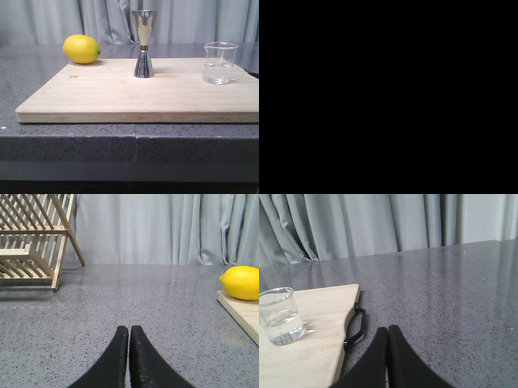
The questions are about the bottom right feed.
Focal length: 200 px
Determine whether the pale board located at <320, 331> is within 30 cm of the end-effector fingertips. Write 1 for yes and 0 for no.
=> 1
